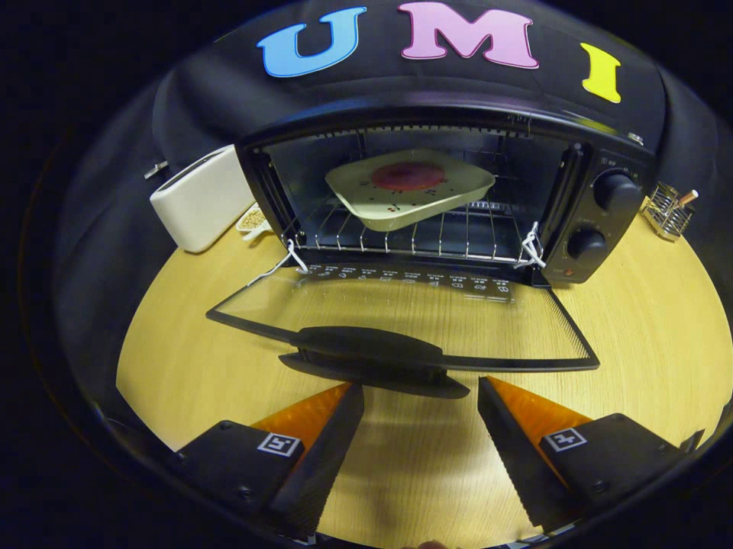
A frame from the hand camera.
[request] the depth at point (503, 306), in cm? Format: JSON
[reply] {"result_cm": 20.8}
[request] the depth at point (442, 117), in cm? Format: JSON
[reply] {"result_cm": 12.0}
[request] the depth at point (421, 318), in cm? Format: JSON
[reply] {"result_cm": 21.7}
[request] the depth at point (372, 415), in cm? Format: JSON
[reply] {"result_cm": 17.5}
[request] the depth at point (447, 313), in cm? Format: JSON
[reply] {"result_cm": 21.6}
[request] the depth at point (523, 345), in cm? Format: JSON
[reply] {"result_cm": 17.9}
